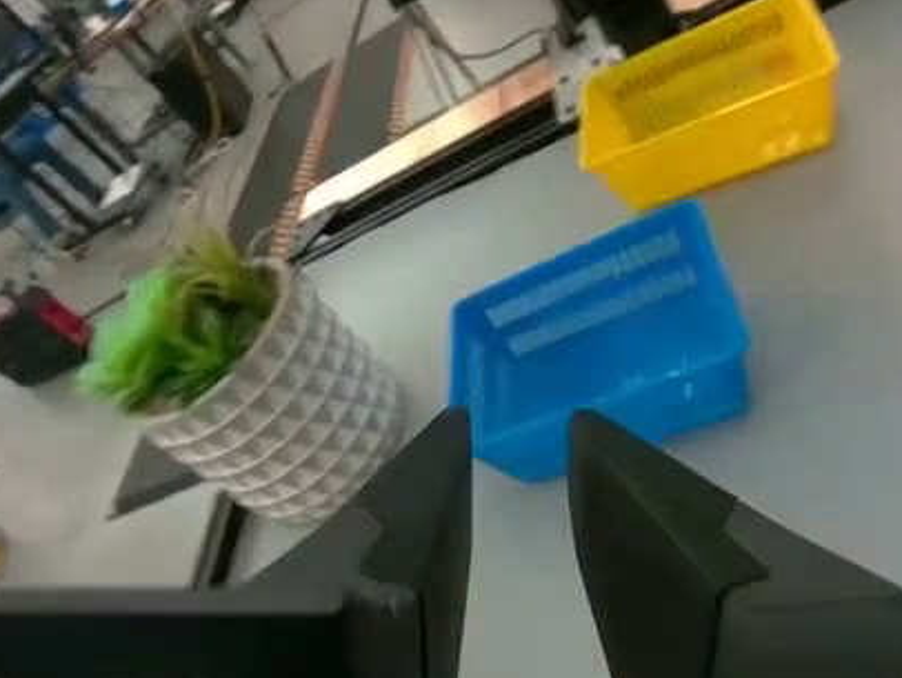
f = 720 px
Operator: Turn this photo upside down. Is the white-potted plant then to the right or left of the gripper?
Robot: Right
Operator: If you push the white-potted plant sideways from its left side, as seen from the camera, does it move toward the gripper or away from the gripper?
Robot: Toward the gripper
